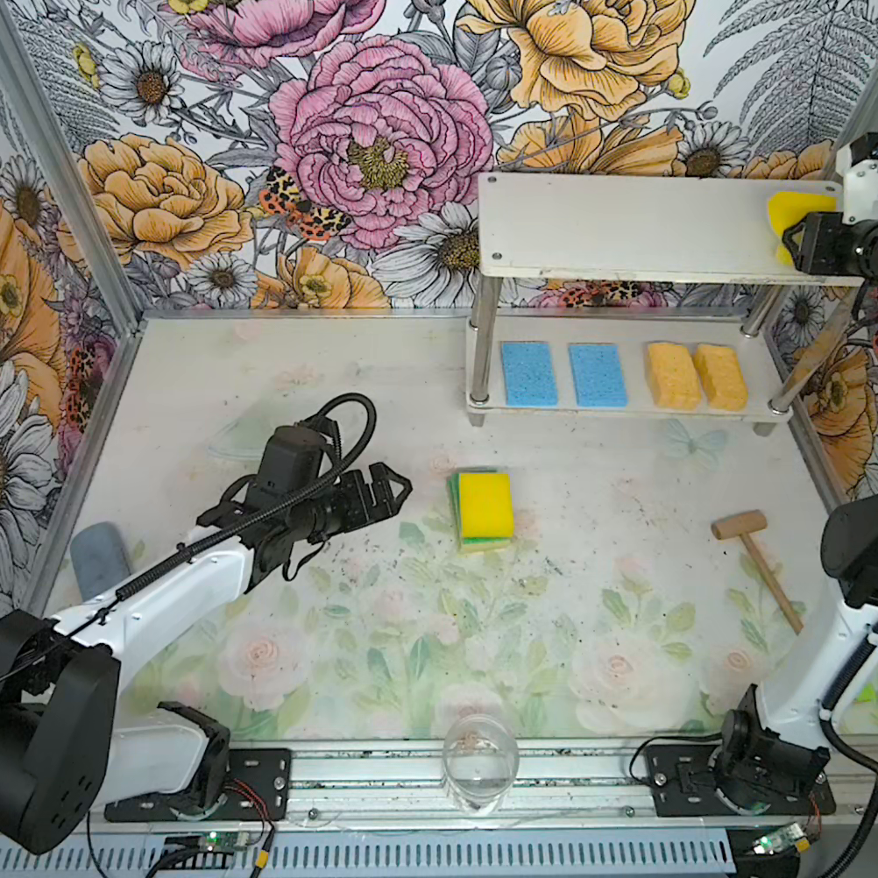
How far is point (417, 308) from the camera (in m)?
1.291
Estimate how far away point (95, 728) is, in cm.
43.2
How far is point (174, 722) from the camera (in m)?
0.626
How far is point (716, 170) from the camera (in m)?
1.069
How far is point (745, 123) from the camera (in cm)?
100.7
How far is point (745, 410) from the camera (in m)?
1.023
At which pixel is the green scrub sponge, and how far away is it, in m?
(483, 500), 0.918 m
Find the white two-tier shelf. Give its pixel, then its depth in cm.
(605, 299), 128.6 cm
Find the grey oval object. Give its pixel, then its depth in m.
(98, 560), 0.892 m
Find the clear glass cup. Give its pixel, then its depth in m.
(480, 751), 0.783 m
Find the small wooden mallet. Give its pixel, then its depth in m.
(740, 523), 0.946 m
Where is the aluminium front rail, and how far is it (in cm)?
(552, 780), 76.5 cm
